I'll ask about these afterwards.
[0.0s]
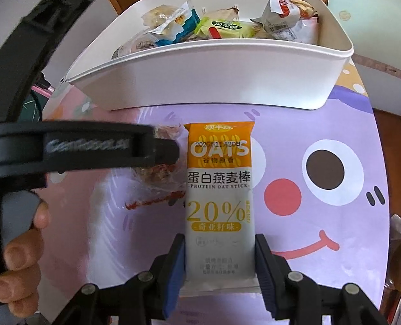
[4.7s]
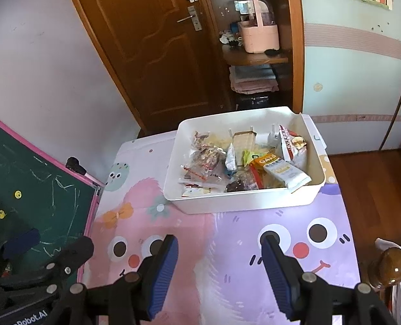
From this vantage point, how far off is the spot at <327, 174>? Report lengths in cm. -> 39
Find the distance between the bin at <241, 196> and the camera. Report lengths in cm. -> 34
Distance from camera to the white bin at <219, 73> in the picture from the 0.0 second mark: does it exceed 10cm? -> yes
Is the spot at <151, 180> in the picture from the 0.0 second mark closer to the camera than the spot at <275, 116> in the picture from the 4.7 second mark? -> yes
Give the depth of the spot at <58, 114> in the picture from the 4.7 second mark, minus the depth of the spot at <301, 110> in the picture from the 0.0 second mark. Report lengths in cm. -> 73
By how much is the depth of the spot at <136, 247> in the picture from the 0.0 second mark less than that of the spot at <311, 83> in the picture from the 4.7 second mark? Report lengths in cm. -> 61
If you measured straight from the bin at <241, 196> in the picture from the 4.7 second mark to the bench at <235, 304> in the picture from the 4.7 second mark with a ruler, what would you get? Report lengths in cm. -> 20
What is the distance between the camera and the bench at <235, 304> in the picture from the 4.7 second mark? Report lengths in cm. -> 28
